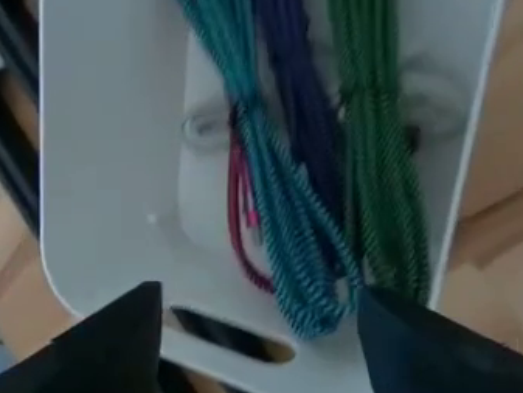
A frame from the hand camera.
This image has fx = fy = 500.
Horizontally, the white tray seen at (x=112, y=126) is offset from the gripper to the left.
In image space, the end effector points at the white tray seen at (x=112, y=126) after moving up.
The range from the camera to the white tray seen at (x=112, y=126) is 7.7 in.
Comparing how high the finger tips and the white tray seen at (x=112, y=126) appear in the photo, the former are lower.
